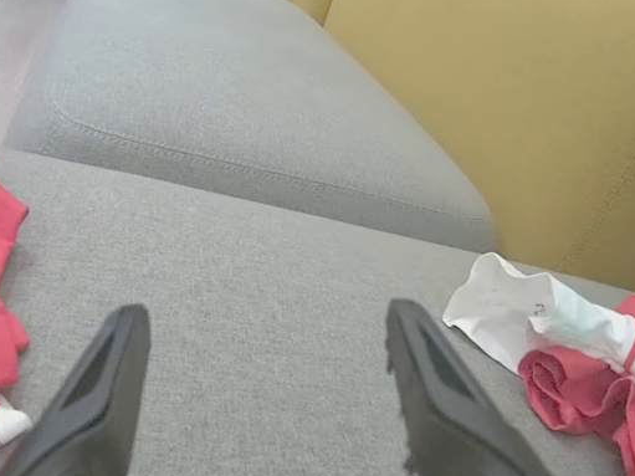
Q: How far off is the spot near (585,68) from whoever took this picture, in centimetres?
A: 74.6
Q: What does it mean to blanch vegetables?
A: Boil briefly, then cool in ice water.
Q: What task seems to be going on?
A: The gripper seems to be tidying or picking up red and white cloths on a grey sofa.
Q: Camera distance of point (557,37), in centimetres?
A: 80.1
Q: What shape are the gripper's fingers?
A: They are long and narrow, tapering towards blunt tips.
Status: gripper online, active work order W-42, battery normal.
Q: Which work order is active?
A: The active work order is W-42.
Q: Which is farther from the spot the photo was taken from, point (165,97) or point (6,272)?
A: point (165,97)
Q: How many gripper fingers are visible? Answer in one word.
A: Two
